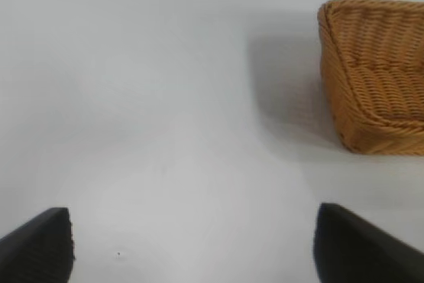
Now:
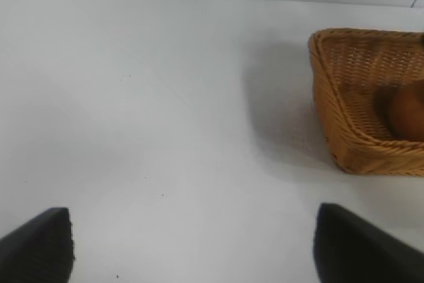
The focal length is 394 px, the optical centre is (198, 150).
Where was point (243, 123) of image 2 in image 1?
[247, 99]
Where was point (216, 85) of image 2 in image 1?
[219, 58]
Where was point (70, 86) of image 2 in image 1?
[67, 58]
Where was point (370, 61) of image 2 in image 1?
[383, 34]
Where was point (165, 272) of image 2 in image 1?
[164, 253]
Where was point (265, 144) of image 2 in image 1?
[269, 121]
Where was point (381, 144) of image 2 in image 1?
[391, 125]
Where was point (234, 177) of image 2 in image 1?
[237, 155]
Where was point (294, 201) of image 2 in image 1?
[298, 181]
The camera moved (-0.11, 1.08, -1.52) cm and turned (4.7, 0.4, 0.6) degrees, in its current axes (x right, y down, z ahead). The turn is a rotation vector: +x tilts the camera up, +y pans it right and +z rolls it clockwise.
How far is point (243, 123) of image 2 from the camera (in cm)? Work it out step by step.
Same point in image 1: (247, 99)
Lens distortion: small
Without the rotation = (247, 99) rotated by (-4.7, -0.4, -0.6) degrees = (243, 131)
Disparity in y = 131 - 123 = 8 px, too small to triangulate
Depth by eye ≈ 50.5 cm
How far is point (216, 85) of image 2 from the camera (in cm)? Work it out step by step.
Same point in image 1: (219, 58)
Lens distortion: small
Without the rotation = (219, 58) rotated by (-4.7, -0.4, -0.6) degrees = (215, 91)
Disparity in y = 91 - 85 = 6 px, too small to triangulate
Depth by eye ≈ 54.5 cm
